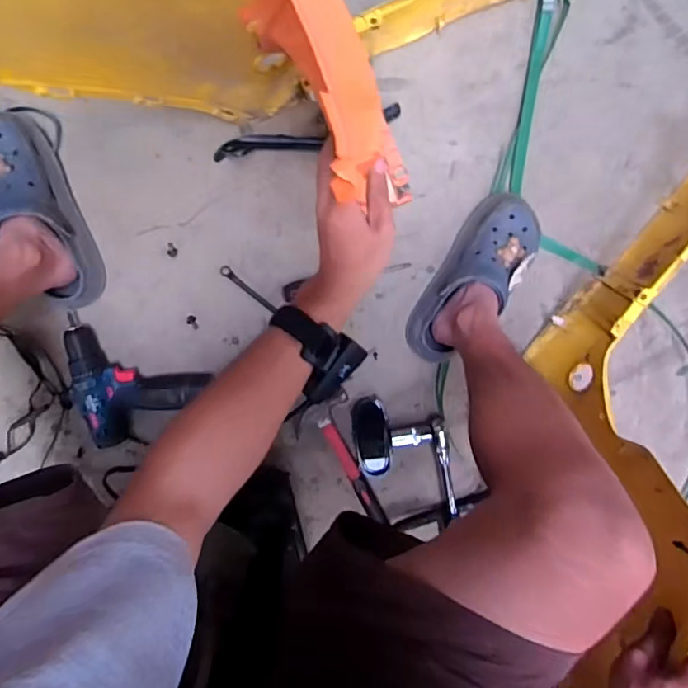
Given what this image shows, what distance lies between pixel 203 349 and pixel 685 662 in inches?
25.22

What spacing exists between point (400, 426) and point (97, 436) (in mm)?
458

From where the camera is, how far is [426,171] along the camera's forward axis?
0.751 meters

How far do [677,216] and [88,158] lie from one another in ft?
2.763

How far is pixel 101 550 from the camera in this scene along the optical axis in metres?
0.300

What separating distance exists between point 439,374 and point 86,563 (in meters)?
0.606

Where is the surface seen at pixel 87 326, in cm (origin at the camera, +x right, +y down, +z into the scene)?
(-38.2, -2.8, 72.5)

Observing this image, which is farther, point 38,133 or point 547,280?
point 547,280

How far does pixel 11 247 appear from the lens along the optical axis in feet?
1.952

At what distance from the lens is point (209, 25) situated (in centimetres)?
48.0

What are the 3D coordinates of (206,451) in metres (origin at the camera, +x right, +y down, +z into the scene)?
(-0.103, 0.078, 0.380)

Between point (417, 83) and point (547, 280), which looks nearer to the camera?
point (417, 83)

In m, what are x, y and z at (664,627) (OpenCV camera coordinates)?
(0.307, 0.268, 0.534)

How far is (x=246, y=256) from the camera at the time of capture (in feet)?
2.445

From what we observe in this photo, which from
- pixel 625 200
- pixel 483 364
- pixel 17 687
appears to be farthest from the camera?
pixel 625 200

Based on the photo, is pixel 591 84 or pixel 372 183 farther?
pixel 591 84

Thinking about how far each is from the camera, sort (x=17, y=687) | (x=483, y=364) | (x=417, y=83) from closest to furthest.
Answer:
1. (x=17, y=687)
2. (x=483, y=364)
3. (x=417, y=83)

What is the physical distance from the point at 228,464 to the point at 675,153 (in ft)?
2.734

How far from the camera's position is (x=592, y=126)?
0.772 metres

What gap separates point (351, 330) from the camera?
2.584ft

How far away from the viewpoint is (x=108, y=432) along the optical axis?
0.730 m

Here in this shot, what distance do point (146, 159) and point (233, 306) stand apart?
0.251 meters

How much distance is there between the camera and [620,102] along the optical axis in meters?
0.773
